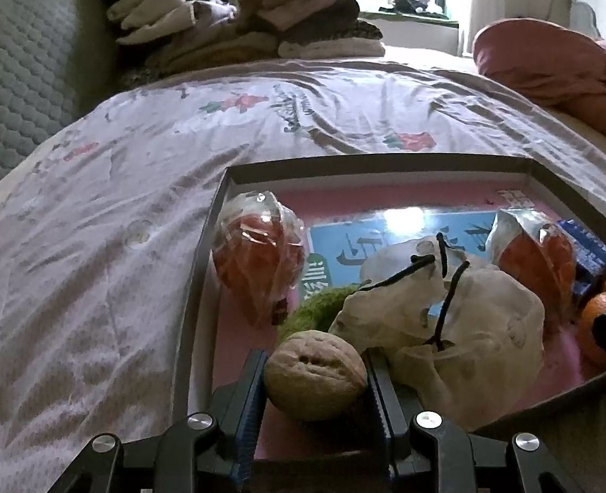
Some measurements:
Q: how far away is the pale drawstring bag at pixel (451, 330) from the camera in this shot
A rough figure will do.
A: 10 cm
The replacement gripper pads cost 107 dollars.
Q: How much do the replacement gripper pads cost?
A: The replacement gripper pads cost 107 dollars.
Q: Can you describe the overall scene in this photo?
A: A shallow box holding assorted small items, some wrapped in clear plastic, sits on a bed with a floral sheet. A dark two-fingered gripper reaches in from the bottom of the view. Folded fabrics are piled in the background.
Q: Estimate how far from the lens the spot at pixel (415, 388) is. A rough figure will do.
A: 9 cm
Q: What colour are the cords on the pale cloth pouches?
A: Black
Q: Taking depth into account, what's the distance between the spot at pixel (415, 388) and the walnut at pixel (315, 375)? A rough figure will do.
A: 3 cm
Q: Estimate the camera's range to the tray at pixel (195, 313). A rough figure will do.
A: 15 cm
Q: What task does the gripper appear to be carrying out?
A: Picking up a walnut
